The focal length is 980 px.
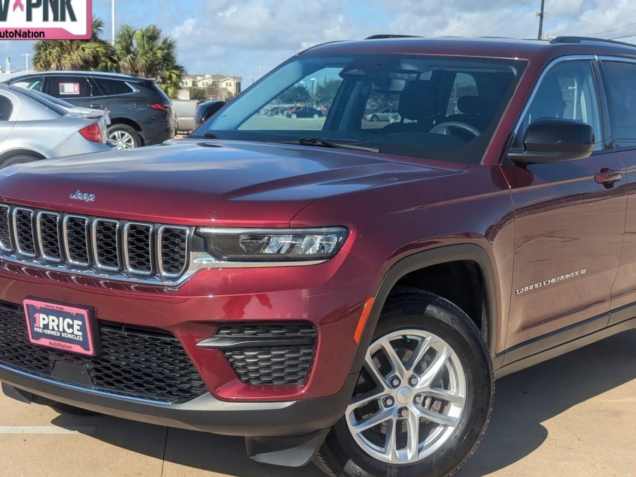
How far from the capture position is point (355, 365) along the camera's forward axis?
3.52 meters

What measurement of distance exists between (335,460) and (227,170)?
120 centimetres

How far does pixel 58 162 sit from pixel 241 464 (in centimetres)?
152

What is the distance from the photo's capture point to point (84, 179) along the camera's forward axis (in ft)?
12.4

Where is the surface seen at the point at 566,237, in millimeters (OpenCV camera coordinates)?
(1175, -5, 4571)

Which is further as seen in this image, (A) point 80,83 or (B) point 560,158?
(A) point 80,83

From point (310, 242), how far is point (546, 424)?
209cm

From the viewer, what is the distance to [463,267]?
13.7 feet

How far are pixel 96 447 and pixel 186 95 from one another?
212ft

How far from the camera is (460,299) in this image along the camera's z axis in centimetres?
422

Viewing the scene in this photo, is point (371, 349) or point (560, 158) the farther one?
point (560, 158)

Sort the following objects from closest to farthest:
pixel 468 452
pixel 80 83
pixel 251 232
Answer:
pixel 251 232 → pixel 468 452 → pixel 80 83

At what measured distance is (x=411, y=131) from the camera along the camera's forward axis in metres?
4.57

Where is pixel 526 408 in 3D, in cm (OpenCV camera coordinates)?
(110, 90, 510)

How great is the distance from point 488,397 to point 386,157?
3.72 ft

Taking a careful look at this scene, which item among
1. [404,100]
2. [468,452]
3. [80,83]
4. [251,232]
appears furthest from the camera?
[80,83]

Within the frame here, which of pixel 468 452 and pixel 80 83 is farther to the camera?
pixel 80 83

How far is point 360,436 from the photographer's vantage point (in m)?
3.78

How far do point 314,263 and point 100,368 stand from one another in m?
0.92

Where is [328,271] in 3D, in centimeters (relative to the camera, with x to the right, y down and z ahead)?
(4, 12, 341)

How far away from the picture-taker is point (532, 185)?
4376mm

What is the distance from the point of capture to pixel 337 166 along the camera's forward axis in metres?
4.00

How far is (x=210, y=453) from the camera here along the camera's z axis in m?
4.38
